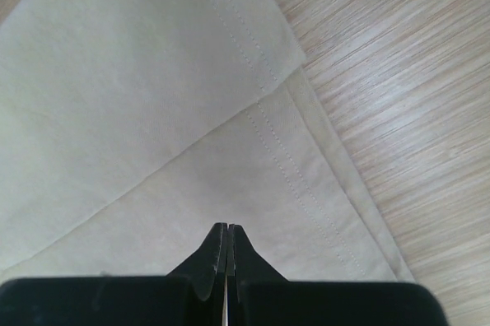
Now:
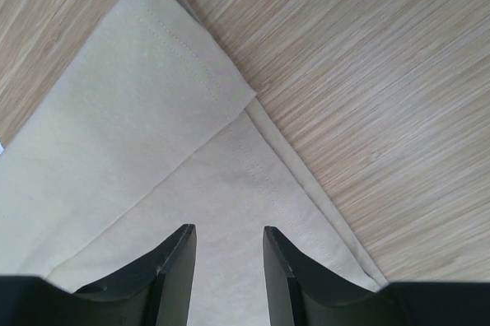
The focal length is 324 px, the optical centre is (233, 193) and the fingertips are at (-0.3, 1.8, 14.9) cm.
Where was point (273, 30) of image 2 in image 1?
out of view
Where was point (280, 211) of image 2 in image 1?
[311, 217]
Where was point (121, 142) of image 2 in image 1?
[105, 111]
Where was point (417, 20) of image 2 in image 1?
out of view
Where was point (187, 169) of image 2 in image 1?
[194, 155]
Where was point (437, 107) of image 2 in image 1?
out of view
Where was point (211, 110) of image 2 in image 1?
[239, 77]
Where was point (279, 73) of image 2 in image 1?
[350, 27]
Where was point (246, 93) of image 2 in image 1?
[293, 55]
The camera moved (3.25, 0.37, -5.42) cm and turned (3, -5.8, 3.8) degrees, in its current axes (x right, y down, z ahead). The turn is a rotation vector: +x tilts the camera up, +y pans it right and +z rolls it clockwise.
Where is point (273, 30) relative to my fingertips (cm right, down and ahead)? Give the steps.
Same point in image 1: out of view, so can't triangulate
Depth by eye ≈ 17.7 cm
Right of the camera = (x - centre x) × depth / focal length = (273 - 233) × 17.7 / 324 = 2.2 cm
Down from the camera = (y - centre y) × depth / focal length = (30 - 193) × 17.7 / 324 = -8.9 cm
From the fingertips = (right, down, depth) - fingertips = (2.2, -8.9, 17.7) - (-0.3, 1.8, 14.9) = (2.5, -10.7, 2.8) cm
If I closed now, would that point be between the fingertips? no
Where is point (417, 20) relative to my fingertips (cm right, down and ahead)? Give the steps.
Same point in image 1: out of view, so can't triangulate
Depth by eye ≈ 16.2 cm
Right of the camera ≈ 9.3 cm
Down from the camera ≈ -8.8 cm
From the fingertips = (right, down, depth) - fingertips = (9.3, -8.8, 16.2) - (-0.3, 1.8, 14.9) = (9.6, -10.6, 1.3) cm
If I closed now, would that point be between the fingertips? no
